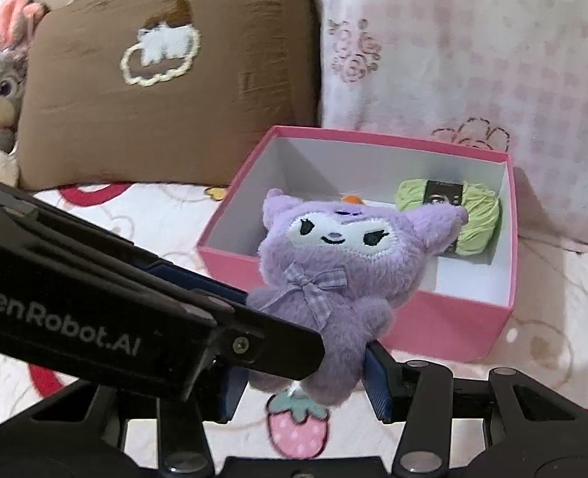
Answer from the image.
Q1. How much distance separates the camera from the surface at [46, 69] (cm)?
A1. approximately 59.6 cm

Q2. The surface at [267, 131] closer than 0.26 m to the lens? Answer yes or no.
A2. no

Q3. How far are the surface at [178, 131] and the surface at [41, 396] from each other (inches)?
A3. approximately 15.5 in

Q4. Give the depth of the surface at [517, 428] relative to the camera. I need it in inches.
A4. approximately 2.3 in

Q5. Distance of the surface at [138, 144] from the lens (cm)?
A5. approximately 56.5 cm

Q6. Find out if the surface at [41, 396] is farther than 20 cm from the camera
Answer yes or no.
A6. yes

